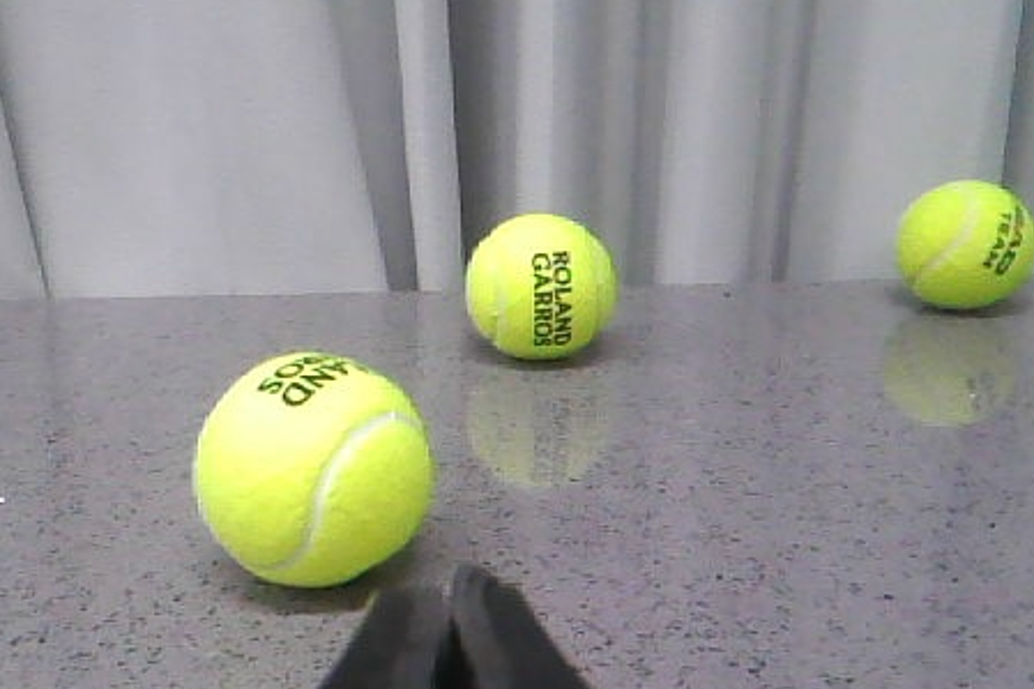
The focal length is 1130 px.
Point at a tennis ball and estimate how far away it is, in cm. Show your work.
Pixel: (312, 462)
Opposite edges: (194, 470), (431, 470)
Span in the image = 431 - 194 = 237 px
Real span ≈ 6.8 cm
Depth = focal length × real span / span in the image = 1130 × 6.8 / 237 = 32.4 cm
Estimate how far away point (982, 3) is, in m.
0.602
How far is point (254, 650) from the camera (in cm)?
30.6
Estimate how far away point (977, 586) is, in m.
0.325
